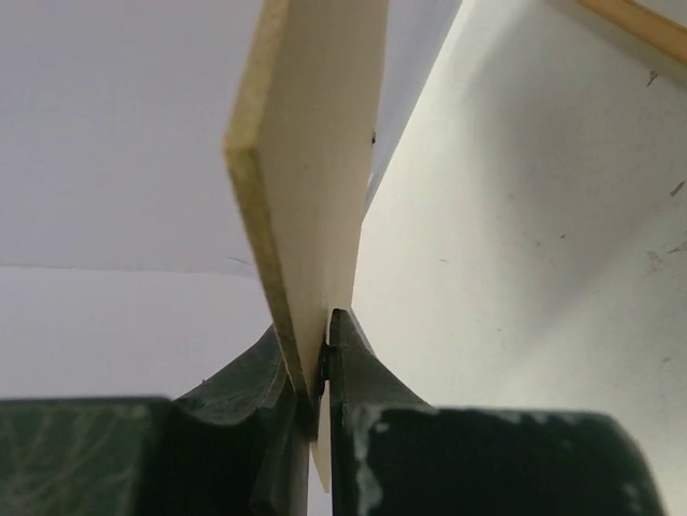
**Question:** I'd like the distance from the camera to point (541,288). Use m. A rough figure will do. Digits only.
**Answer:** 0.44

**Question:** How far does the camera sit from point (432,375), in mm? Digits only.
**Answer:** 562

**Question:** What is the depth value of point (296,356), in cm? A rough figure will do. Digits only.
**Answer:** 9

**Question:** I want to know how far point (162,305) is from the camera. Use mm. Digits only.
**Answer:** 647

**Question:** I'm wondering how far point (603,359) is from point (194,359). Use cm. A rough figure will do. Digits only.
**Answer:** 46

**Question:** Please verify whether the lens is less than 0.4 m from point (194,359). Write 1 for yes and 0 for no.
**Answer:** 0

